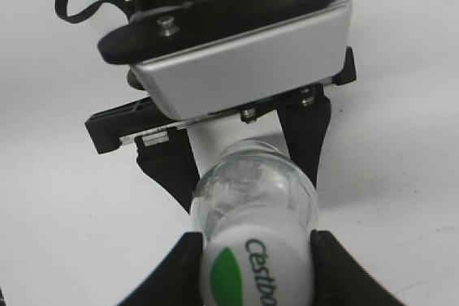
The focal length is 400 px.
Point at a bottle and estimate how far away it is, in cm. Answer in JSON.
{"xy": [255, 292], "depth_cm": 9.7}
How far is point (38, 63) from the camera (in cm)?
26.8
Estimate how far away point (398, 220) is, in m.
0.280
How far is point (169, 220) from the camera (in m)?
0.281
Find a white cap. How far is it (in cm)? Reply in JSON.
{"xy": [257, 271], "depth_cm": 9.6}
